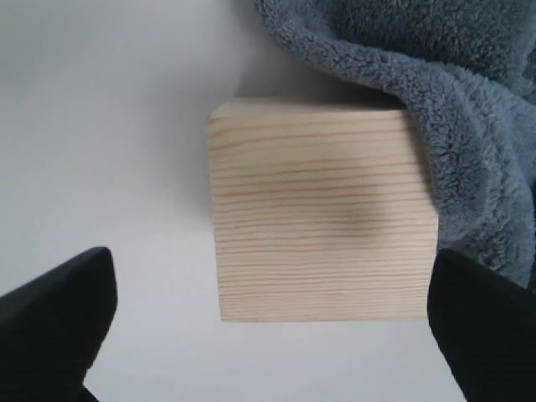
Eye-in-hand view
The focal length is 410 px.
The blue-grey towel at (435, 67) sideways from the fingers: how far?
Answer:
5.4 centimeters to the right
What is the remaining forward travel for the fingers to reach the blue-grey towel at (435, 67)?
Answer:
~4.1 centimeters
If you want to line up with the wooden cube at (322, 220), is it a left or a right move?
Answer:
right
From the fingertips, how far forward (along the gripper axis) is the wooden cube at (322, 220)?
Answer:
~3.2 centimeters
